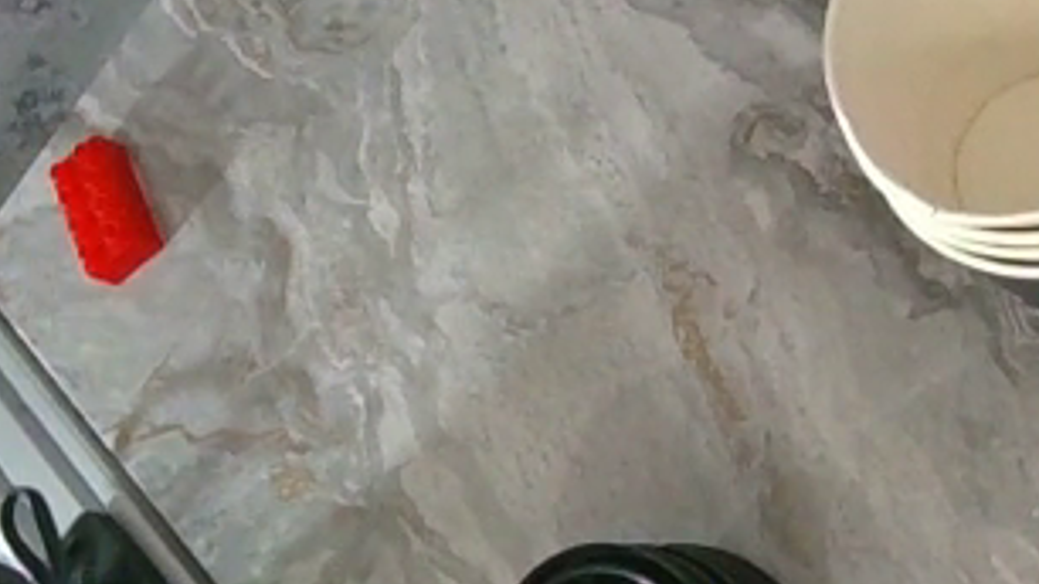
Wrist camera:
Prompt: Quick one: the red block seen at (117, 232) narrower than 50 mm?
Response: yes

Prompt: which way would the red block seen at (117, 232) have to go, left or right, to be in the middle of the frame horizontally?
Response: right

